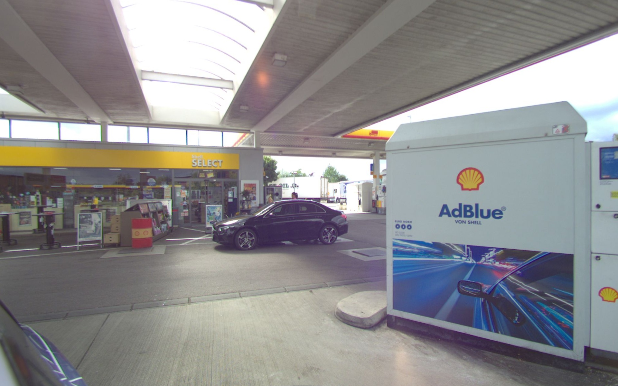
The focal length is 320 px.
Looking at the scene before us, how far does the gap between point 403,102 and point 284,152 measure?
2323 centimetres

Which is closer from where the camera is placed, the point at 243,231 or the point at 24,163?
the point at 243,231

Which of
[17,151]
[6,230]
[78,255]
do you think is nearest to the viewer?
[78,255]

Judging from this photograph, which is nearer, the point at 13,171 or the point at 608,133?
the point at 608,133

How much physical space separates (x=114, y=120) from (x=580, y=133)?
1658 centimetres

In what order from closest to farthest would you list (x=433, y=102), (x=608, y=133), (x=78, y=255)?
(x=608, y=133)
(x=433, y=102)
(x=78, y=255)

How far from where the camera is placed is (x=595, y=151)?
2.59 meters

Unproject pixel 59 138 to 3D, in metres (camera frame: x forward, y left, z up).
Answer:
(14.46, 11.00, 2.35)

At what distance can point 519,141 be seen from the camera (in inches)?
115

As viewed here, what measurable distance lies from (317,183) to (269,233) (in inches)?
1359

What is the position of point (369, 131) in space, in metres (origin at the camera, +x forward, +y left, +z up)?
(20.22, -4.08, 3.73)

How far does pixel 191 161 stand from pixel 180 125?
1833 millimetres

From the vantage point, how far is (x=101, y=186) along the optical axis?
78.2 feet

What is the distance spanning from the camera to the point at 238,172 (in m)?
16.9

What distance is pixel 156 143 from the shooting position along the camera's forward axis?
1589 cm

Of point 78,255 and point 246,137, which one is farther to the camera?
point 246,137

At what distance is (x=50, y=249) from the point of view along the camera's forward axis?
33.2 ft

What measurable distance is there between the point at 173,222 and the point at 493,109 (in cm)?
1444

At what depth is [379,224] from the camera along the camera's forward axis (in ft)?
57.8

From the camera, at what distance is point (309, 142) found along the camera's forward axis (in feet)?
68.7

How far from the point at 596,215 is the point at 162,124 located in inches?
648

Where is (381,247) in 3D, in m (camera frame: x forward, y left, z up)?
(9.70, -2.33, -1.65)

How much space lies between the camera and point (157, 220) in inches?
480
